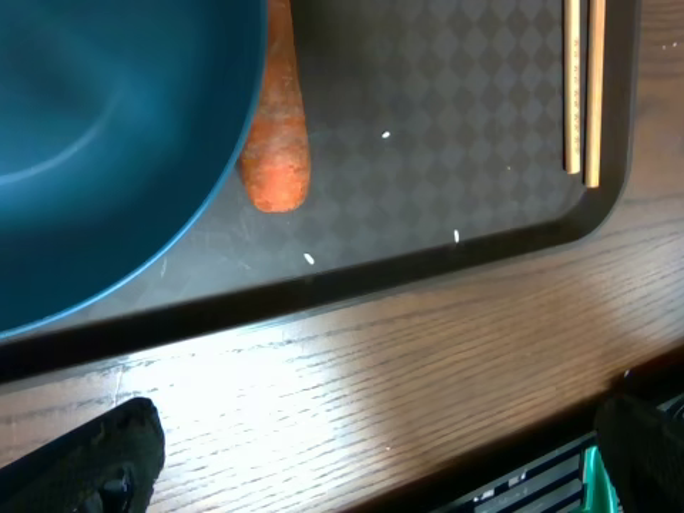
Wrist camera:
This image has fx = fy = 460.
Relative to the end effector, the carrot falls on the left.
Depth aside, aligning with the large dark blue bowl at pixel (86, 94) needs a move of 11cm to the left and 5cm up.
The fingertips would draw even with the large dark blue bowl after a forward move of 11cm.
